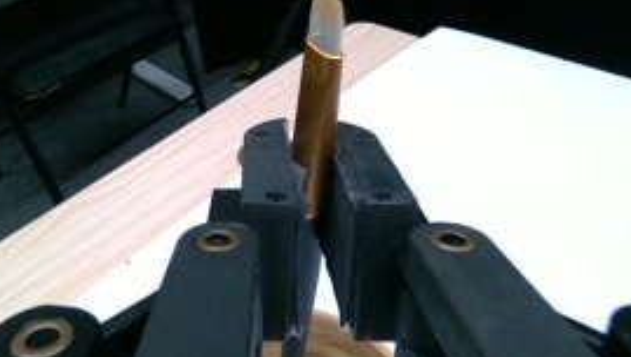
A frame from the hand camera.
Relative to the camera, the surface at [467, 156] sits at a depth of 38.3 centimeters.
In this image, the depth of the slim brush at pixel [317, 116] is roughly 9.5 centimeters.
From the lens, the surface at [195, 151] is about 41.8 centimeters away.
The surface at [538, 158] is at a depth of 38.2 centimeters.
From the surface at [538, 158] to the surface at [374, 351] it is 25.1 centimeters.
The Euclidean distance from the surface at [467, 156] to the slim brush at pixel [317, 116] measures 30.8 centimeters.
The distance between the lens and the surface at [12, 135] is 145.2 centimeters.
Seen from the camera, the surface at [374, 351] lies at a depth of 18.8 centimeters.
